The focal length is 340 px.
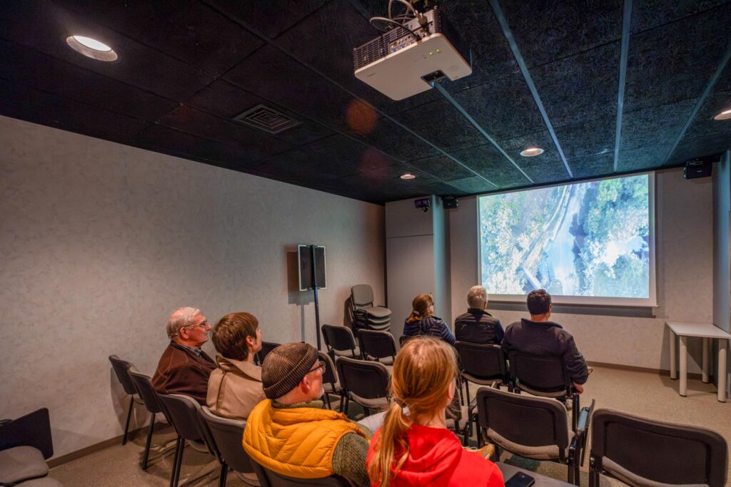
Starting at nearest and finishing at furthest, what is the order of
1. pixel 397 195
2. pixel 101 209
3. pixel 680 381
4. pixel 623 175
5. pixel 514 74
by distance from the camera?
pixel 514 74 < pixel 101 209 < pixel 680 381 < pixel 623 175 < pixel 397 195

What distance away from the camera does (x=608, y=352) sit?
477cm

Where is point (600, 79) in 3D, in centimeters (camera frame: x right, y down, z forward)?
(149, -104, 213)

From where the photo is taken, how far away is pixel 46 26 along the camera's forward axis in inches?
61.7

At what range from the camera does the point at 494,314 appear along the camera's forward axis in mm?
5719

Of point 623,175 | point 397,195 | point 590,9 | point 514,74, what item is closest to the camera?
point 590,9

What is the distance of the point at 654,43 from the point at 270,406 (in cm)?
255

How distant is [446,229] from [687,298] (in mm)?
3409

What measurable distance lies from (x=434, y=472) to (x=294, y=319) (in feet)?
13.1

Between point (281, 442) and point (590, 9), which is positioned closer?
point (281, 442)

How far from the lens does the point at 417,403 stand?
1016mm

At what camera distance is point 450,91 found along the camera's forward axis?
2.24 m

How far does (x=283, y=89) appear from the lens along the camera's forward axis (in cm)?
217

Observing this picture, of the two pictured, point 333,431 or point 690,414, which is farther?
point 690,414

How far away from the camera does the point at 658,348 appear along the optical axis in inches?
176

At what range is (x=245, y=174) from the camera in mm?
4199

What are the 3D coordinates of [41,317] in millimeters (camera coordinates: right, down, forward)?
(-2506, 573, 2598)

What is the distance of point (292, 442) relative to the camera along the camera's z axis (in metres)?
1.14

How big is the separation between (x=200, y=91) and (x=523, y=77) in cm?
205

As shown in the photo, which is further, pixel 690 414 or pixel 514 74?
pixel 690 414

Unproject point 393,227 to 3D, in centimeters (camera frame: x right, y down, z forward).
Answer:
(53, -31, 627)

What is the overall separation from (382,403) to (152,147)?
3156 mm

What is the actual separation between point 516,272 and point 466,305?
108 cm
